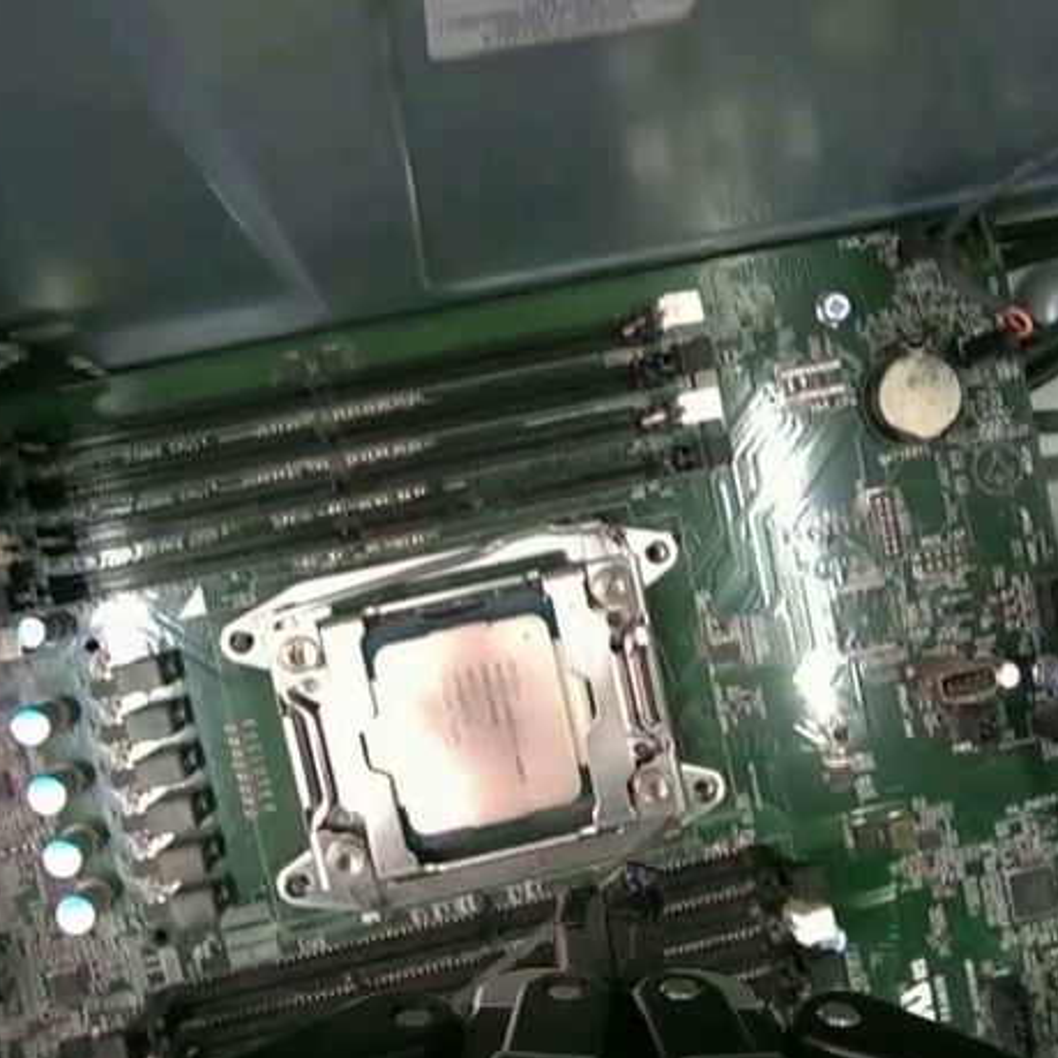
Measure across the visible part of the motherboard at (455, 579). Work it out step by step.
Actual span ≈ 15.3 cm
Endpoints: (449, 309), (466, 991)
Span in pixels = √((466 − 449)² + (991 − 309)²) = 682 px
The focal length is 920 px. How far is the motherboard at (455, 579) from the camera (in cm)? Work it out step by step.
Distance from the camera = focal length × actual span / span in pixels = 920 × 15.3 / 682 = 20.6 cm
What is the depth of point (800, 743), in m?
0.215
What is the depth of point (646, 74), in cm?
11.7
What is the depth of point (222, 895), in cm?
20.3
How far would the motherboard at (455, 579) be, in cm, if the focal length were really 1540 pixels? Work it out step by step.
Distance from the camera = focal length × actual span / span in pixels = 1540 × 15.3 / 682 = 34.5 cm
